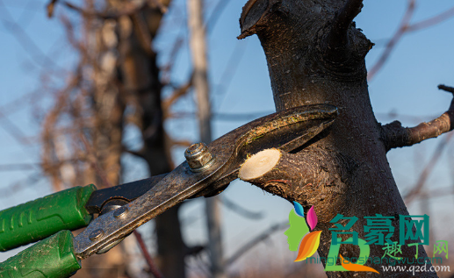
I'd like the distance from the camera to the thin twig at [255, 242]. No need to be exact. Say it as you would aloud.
one hundred twenty centimetres
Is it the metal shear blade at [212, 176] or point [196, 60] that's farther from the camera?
point [196, 60]
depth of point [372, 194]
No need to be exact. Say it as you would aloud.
forty-five centimetres
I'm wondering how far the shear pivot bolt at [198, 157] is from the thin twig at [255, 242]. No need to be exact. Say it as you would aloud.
seventy-eight centimetres
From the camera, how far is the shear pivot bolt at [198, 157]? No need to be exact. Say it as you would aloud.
forty-five centimetres
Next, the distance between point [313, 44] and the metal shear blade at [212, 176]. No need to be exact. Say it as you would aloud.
thirteen centimetres
